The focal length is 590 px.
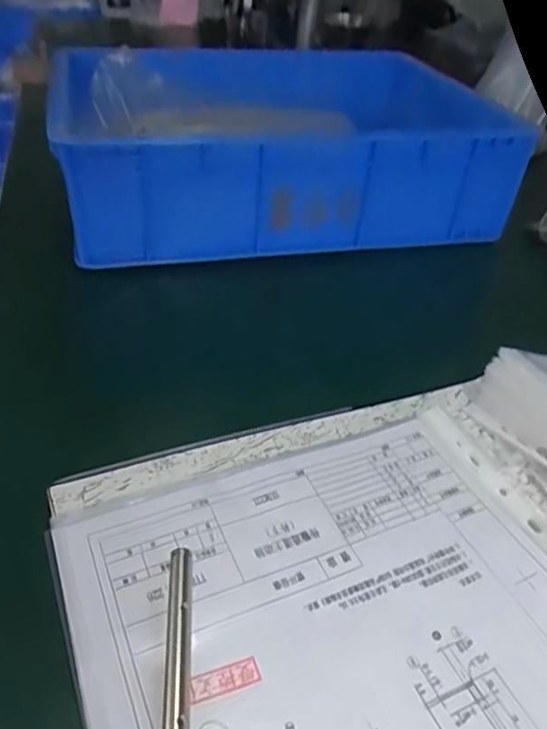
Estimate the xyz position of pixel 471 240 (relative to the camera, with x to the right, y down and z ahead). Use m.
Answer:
(0.186, -0.116, 0.561)

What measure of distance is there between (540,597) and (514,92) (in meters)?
0.603

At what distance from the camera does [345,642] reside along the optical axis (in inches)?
10.12

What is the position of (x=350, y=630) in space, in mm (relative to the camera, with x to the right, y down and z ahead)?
(34, 117, 262)

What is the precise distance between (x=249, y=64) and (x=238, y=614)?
1.983 feet

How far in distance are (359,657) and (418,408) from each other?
17.0 centimetres

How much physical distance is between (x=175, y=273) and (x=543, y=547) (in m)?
0.340

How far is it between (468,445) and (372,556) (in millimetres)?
104

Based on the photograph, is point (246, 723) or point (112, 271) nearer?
point (246, 723)

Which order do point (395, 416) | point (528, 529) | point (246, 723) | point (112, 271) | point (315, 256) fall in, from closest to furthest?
point (246, 723) < point (528, 529) < point (395, 416) < point (112, 271) < point (315, 256)

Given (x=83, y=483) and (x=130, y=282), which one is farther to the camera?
(x=130, y=282)

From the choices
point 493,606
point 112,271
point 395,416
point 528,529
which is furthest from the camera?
point 112,271

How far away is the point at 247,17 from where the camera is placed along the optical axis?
2.977 ft

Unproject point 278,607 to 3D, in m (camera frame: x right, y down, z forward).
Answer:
(0.002, 0.109, 0.267)

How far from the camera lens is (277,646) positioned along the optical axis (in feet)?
0.829

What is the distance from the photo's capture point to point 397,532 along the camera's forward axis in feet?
0.991

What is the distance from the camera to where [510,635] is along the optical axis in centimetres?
26.3

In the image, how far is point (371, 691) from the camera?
24.1 centimetres

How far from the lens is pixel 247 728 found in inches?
8.93

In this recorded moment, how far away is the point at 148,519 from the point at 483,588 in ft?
0.541

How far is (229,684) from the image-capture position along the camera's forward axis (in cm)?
23.9

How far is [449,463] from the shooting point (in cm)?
33.9

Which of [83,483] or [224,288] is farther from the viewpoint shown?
[224,288]
